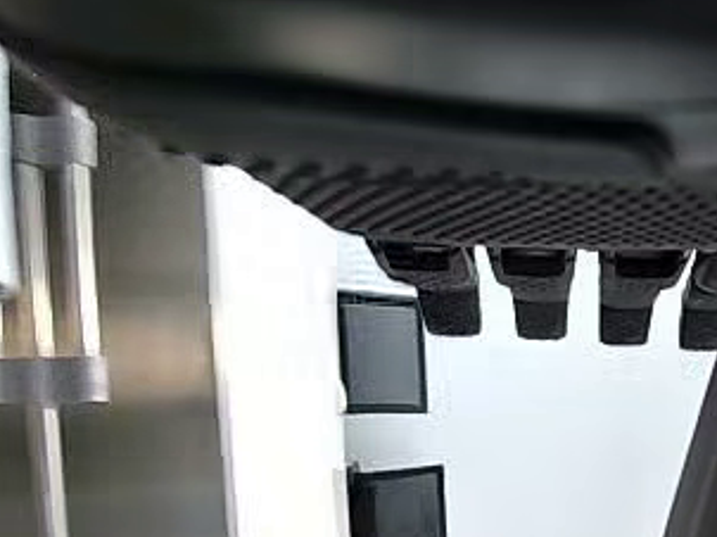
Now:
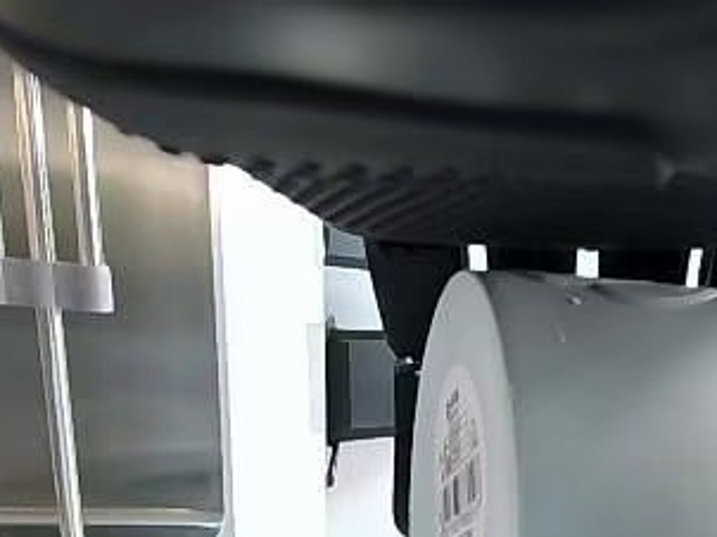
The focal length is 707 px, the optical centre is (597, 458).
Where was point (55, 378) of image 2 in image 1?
[48, 477]
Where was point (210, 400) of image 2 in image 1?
[217, 512]
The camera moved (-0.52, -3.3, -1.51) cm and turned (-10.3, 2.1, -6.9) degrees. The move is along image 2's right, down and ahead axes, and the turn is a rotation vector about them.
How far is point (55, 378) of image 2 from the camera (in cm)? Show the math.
In image 1: (48, 477)
Lens distortion: small
With the camera's turn undone = (48, 477) rotated by (10.3, -2.1, 6.9) degrees = (3, 276)
Disparity in y = 276 - 378 = -102 px
Pixels from centre = 276 - 458 = -182 px
Depth = (focal length * move down - pixels from centre * move ahead) / disparity = (707 * (-3.3) - (-182) * (-1.51)) / (-102) = (-2333.1 - 274.82) / (-102) = -2607.92 / (-102) = 25.6 cm
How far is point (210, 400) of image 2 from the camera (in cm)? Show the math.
In image 1: (217, 512)
Lens distortion: small
With the camera's turn undone = (217, 512) rotated by (10.3, -2.1, 6.9) degrees = (183, 335)
Disparity in y = 335 - 400 = -65 px
Pixels from centre = 335 - 458 = -123 px
Depth = (focal length * move down - pixels from centre * move ahead) / disparity = (707 * (-3.3) - (-123) * (-1.51)) / (-65) = (-2333.1 - 185.73) / (-65) = -2518.83 / (-65) = 38.8 cm
